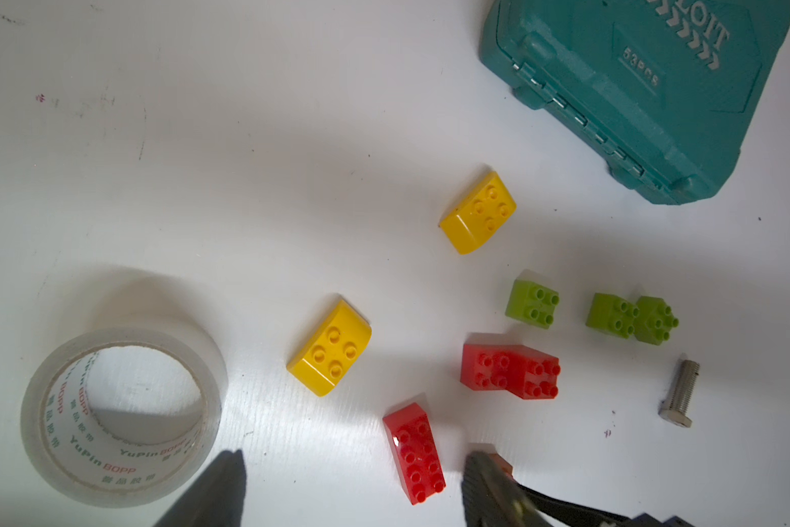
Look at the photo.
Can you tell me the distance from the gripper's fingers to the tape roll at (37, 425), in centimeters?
17.6 cm

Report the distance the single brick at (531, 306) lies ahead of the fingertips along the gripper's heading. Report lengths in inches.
7.0 in

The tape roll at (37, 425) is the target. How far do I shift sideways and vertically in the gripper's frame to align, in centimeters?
15.9 cm left / 5.0 cm down

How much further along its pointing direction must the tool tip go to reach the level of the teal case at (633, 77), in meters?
0.225 m

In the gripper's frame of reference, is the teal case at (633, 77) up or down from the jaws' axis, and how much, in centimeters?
9.8 cm up

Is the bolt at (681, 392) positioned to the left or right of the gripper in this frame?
Right

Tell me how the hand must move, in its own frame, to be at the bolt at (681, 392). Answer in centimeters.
33.9 cm right / 17.1 cm down / 20.1 cm forward

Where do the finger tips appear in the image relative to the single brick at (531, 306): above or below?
Below

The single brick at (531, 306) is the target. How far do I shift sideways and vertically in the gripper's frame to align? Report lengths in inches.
5.8 in right / 2.3 in down

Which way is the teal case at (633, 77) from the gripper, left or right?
Right

